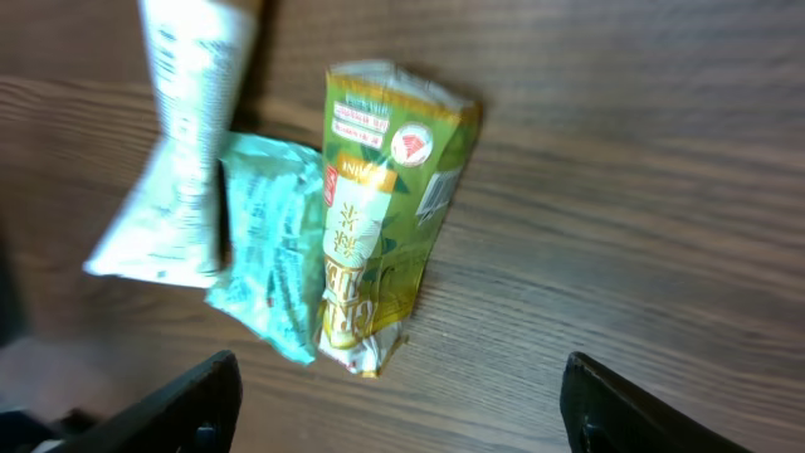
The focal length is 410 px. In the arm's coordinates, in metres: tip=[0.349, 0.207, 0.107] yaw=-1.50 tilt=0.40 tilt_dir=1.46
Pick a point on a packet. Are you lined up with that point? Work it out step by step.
Packet: at (400, 126)
Spot straight below the gripper: (491, 220)
Gap right in the picture ≈ -0.027 m
Gap up in the picture ≈ 0.047 m
Picture right, in the arm's axes = (cos(yaw), sin(yaw)) = (cos(-1.50), sin(-1.50)) = (0.071, -0.997)
Picture up, in the arm's axes = (-sin(yaw), cos(yaw)) = (0.997, 0.071)
Move = gap right * picture right + gap up * picture up = -0.027 * (0.071, -0.997) + 0.047 * (0.997, 0.071) = (0.045, 0.030) m
Target = tip + move = (0.349, 0.207) + (0.045, 0.030) = (0.394, 0.237) m
Distance to move = sqrt(0.045^2 + 0.030^2) = 0.054 m
Lined up (within 0.02 m)? 0.054 >= 0.02, so no
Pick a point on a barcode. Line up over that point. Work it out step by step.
Barcode: at (443, 183)
Spot straight below the gripper: (491, 220)
Gap right in the picture ≈ -0.015 m
Gap up in the picture ≈ 0.023 m
Picture right, in the arm's axes = (cos(yaw), sin(yaw)) = (cos(-1.50), sin(-1.50)) = (0.071, -0.997)
Picture up, in the arm's axes = (-sin(yaw), cos(yaw)) = (0.997, 0.071)
Move = gap right * picture right + gap up * picture up = -0.015 * (0.071, -0.997) + 0.023 * (0.997, 0.071) = (0.022, 0.017) m
Target = tip + move = (0.349, 0.207) + (0.022, 0.017) = (0.371, 0.224) m
Distance to move = sqrt(0.022^2 + 0.017^2) = 0.028 m
Lined up before the move (within 0.02 m)? 0.028 >= 0.02, so no
